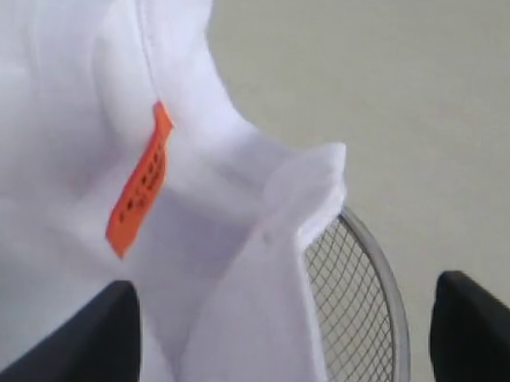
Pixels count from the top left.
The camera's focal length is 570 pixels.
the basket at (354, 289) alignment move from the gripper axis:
Right: 1.5 inches / down: 3.9 inches
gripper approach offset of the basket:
6.6 inches
